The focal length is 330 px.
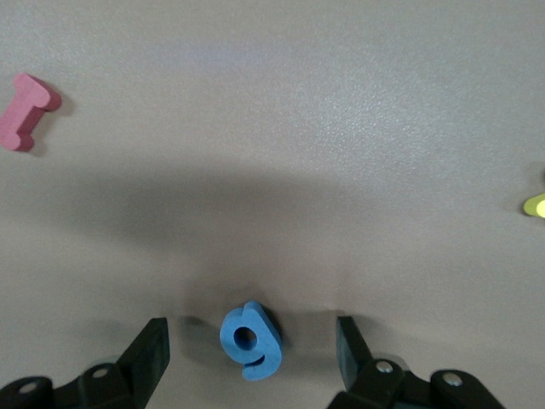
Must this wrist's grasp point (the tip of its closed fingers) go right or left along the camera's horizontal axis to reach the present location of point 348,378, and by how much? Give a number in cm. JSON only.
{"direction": "right", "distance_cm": 3.9}

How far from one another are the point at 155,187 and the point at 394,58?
0.116 meters

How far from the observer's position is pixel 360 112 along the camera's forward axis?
0.455 ft

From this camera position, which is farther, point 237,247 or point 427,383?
point 237,247

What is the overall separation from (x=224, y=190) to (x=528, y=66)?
13.5 cm

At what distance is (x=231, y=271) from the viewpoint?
0.152 meters

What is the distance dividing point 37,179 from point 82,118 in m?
0.036

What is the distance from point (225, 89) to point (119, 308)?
11.4 cm

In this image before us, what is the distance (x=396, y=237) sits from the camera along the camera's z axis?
145mm

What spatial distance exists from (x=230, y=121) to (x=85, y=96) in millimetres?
65

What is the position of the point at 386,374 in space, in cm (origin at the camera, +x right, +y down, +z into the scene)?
(3.5, 5.4, 10.4)

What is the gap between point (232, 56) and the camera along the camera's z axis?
0.138 metres

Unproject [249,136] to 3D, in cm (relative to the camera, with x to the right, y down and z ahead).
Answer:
(-1.1, -3.0, 14.3)

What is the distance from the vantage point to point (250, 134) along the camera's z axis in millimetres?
143

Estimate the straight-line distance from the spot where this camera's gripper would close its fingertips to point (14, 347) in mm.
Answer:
121

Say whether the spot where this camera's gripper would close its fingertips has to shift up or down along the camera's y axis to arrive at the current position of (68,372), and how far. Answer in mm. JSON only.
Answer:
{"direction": "down", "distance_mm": 25}

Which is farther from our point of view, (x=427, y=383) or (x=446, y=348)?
(x=446, y=348)

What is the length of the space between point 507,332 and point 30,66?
0.244 m

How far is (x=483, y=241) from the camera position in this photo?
0.471 ft

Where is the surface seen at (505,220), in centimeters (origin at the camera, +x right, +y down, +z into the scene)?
(10.0, 0.6, 14.2)

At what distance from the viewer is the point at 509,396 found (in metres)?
0.153

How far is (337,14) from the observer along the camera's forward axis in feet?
0.438

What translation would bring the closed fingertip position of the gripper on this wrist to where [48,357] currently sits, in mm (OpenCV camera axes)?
(-103, 16, 0)

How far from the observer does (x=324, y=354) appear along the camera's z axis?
156 millimetres

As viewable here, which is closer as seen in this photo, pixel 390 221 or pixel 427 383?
pixel 427 383
